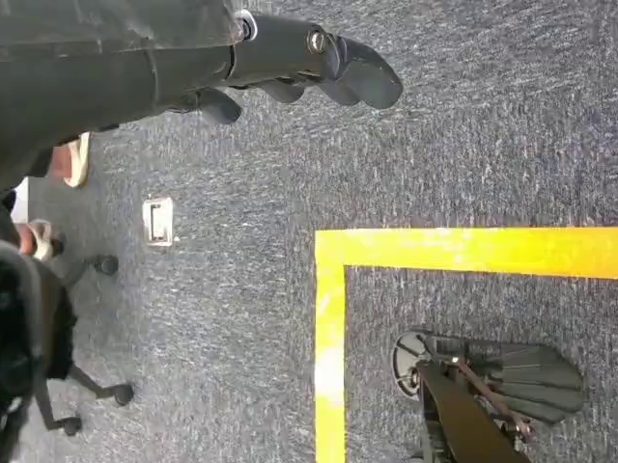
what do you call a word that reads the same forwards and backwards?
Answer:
It's called a palindrome.
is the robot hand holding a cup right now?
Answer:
No, it isn't holding a cup.
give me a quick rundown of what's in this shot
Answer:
A black robot hand reaches in from the top left over a grey-blue carpet. Bright yellow tape makes a corner on the floor, with a dark robot foot inside it at the lower right. Chair casters and someone's shoes show along the left side.
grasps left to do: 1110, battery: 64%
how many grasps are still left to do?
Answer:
There are 1110 grasps left to do.
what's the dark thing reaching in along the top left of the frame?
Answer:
A black robotic hand
Point (571,392) or point (348,189): which one is nearer the camera? Tell me briefly.
Answer:
point (571,392)
